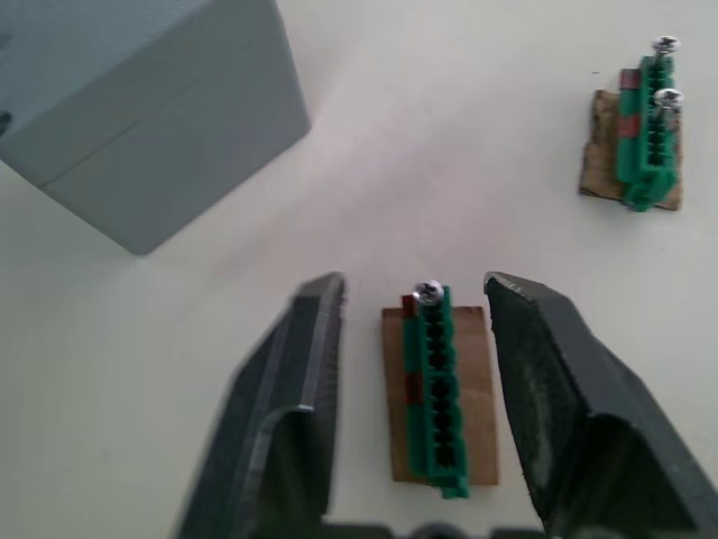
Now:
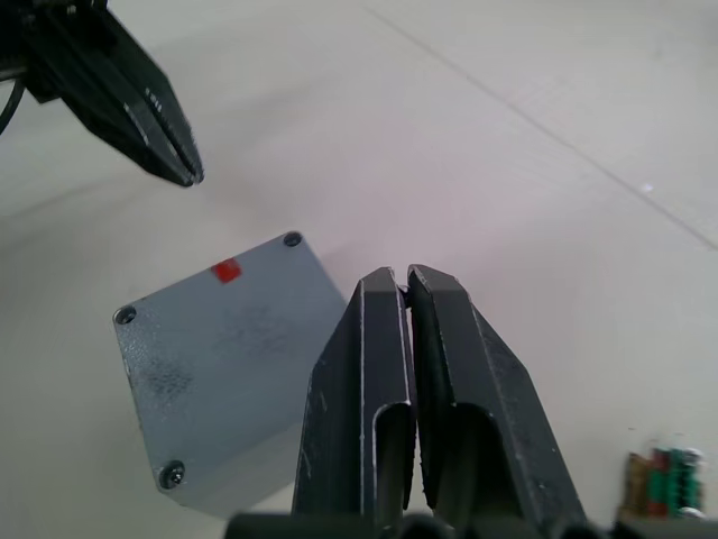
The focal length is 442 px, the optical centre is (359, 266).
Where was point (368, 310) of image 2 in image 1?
on the gripper
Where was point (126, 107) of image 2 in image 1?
out of view
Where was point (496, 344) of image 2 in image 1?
on the gripper
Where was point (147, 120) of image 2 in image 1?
out of view
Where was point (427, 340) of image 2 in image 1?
on the gripper
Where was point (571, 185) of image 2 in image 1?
out of view
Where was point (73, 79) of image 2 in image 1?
out of view
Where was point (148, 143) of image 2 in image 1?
out of view
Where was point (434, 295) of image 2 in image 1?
on the gripper
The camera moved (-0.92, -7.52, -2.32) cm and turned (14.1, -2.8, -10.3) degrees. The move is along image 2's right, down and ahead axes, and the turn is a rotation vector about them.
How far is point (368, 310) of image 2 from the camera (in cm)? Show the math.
Same point in image 1: it moves with the camera, so can't triangulate
Estimated depth ≈ 7.4 cm
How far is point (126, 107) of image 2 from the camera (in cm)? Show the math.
Same point in image 1: out of view, so can't triangulate
Estimated depth ≈ 14.4 cm
